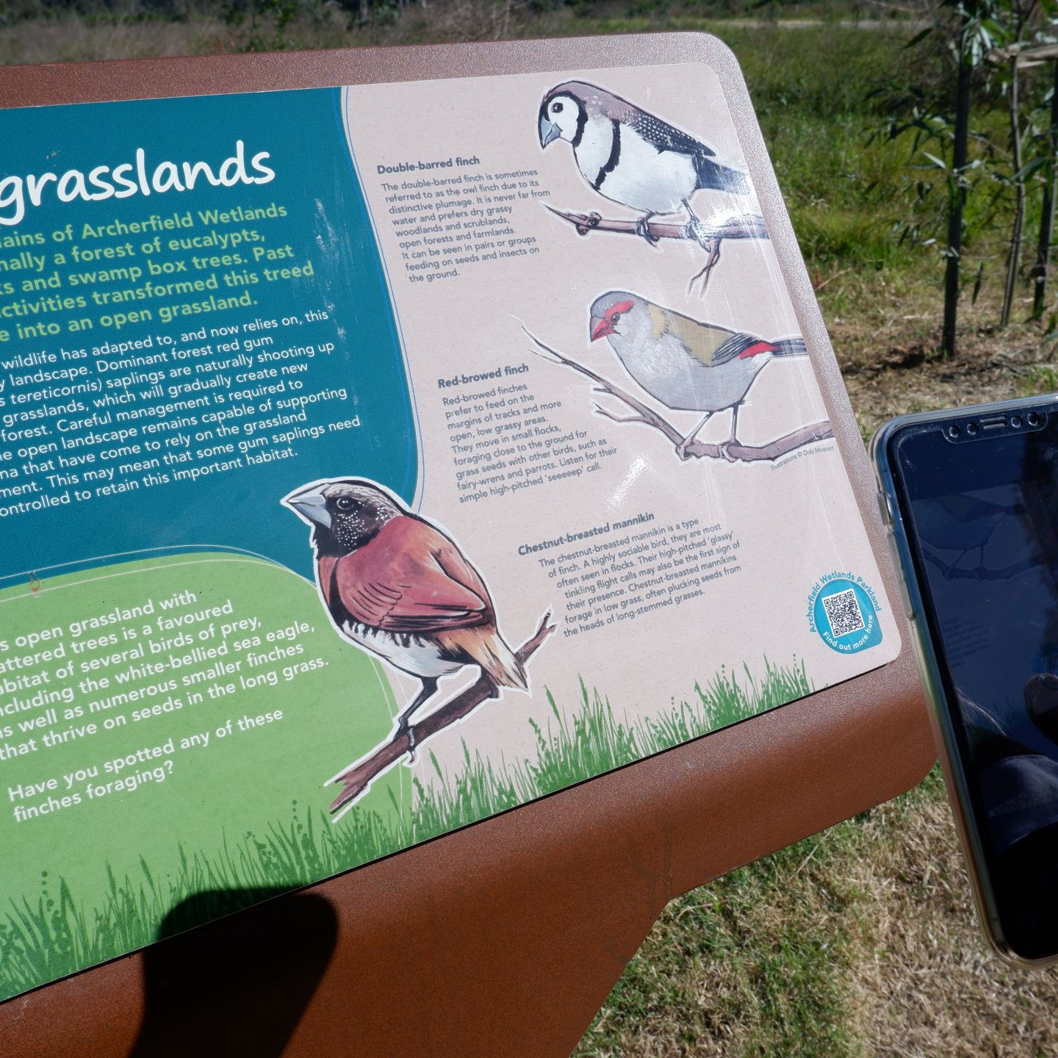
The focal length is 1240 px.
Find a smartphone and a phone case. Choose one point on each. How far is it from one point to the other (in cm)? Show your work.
Smartphone: at (1018, 665), depth ≈ 33.2 cm
Phone case: at (931, 663), depth ≈ 32.6 cm
Difference in the image plane ≈ 2.5 cm
Depth difference = 33.2 − 32.6 = 0.6 cm
Straight-line distance = √(difference in the image plane² + depth difference²) = √(2.5² + 0.6²) = 2.6 cm
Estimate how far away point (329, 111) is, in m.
0.34
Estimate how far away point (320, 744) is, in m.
0.29
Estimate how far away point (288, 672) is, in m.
0.29
